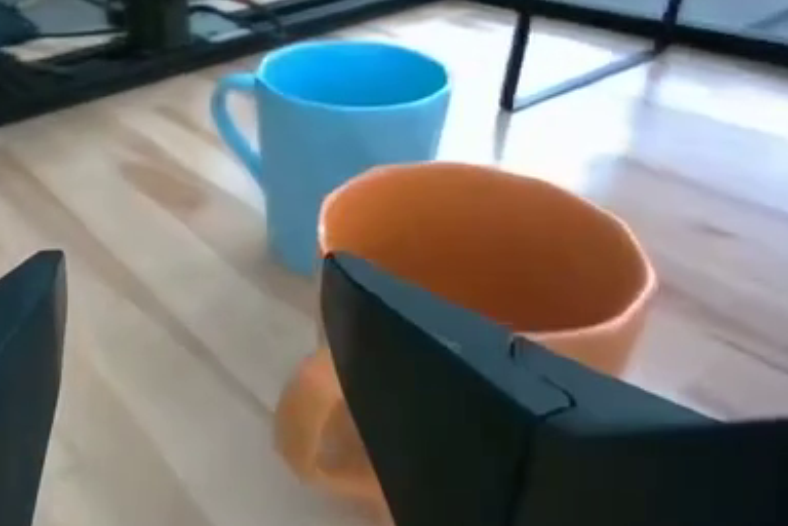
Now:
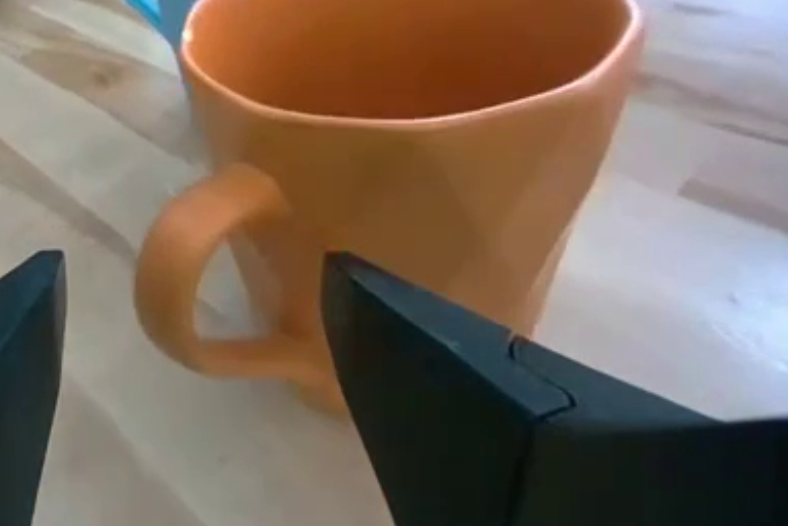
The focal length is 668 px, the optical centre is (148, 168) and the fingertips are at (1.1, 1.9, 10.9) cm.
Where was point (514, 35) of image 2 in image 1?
[560, 261]
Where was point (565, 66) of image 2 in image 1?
[597, 307]
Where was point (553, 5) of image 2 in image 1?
[589, 249]
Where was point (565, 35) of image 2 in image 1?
[599, 278]
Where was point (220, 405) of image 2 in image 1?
[296, 505]
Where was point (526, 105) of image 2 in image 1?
[567, 336]
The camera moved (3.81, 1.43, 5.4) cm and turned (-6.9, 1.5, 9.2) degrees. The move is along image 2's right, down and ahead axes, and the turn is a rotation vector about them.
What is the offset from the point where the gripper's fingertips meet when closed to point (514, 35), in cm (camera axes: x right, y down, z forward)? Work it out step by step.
Same point in image 1: (560, 261)
Lens distortion: small
With the camera's turn undone = (560, 261) rotated by (6.9, -1.5, -9.2) degrees = (538, 115)
Shift in y = 115 - 35 = 80 px
Pixels from centre = 115 - 168 = -53 px
Depth = (focal length × move down - pixels from centre × move ahead) / shift = (668 × 1.43 - (-53) × 5.4) / 80 = (955.24 - (-286.2)) / 80 = 1241.44 / 80 = 15.5 cm
Right of the camera = (x - centre x) × depth / focal length = (514 - 148) × 15.5 / 668 = 8.5 cm
Down from the camera = (y - centre y) × depth / focal length = (35 - 168) × 15.5 / 668 = -3.1 cm
From the fingertips = (right, down, depth) - fingertips = (8.5, -3.1, 15.5) - (1.1, 1.9, 10.9) = (7.4, -5.0, 4.6) cm
Between the fingers? no
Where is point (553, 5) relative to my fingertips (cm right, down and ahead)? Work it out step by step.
Same point in image 1: (589, 249)
Lens distortion: small
With the camera's turn undone = (589, 249) rotated by (6.9, -1.5, -9.2) degrees = (565, 99)
Shift in y = 99 - 5 = 94 px
Pixels from centre = 99 - 168 = -69 px
Depth = (focal length × move down - pixels from centre × move ahead) / shift = (668 × 1.43 - (-69) × 5.4) / 94 = (955.24 - (-372.6)) / 94 = 1327.84 / 94 = 14.1 cm
Right of the camera = (x - centre x) × depth / focal length = (553 - 148) × 14.1 / 668 = 8.5 cm
Down from the camera = (y - centre y) × depth / focal length = (5 - 168) × 14.1 / 668 = -3.4 cm
From the fingertips = (right, down, depth) - fingertips = (8.5, -3.4, 14.1) - (1.1, 1.9, 10.9) = (7.4, -5.3, 3.2) cm
Between the fingers? no
